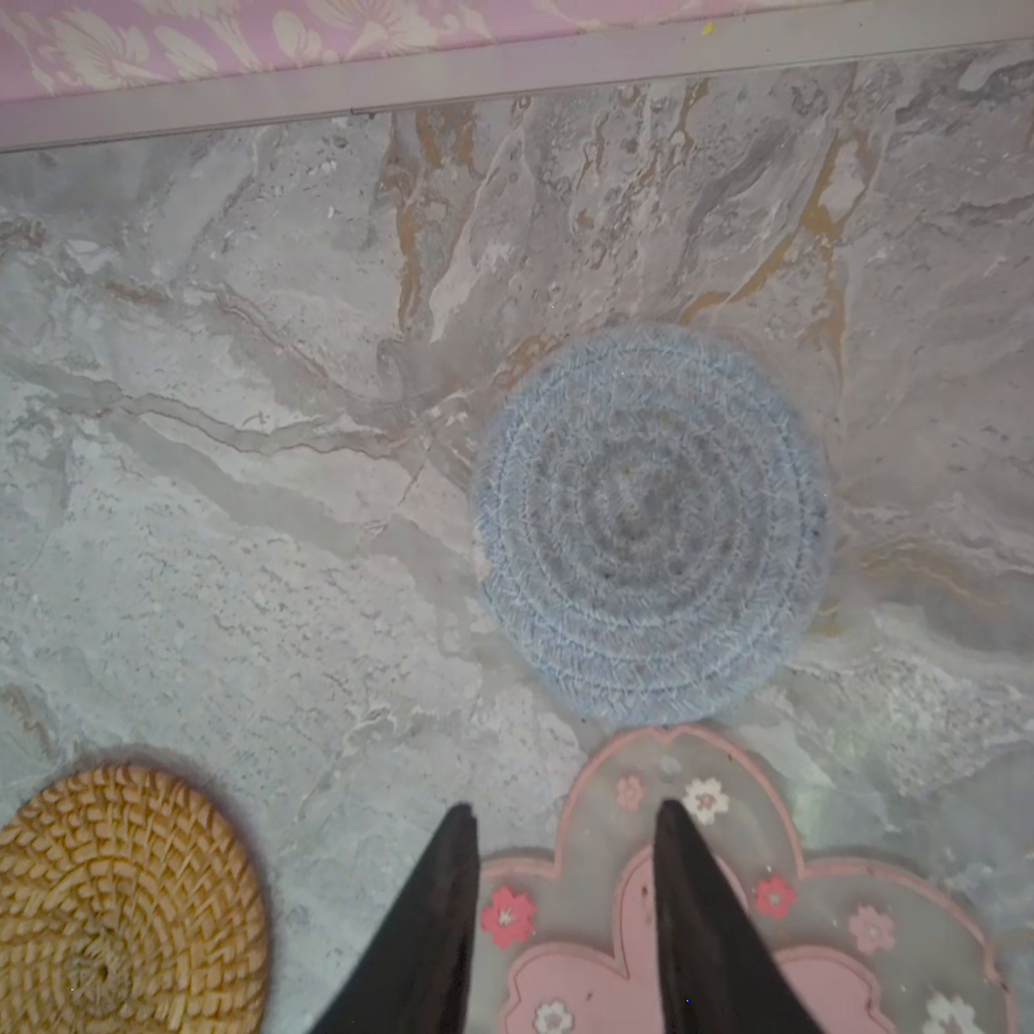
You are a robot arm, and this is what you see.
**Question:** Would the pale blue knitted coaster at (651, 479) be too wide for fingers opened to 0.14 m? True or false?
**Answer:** False

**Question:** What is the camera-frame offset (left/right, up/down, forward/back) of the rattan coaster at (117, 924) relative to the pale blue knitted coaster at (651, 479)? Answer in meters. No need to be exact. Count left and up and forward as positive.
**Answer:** [+0.16, -0.13, +0.00]

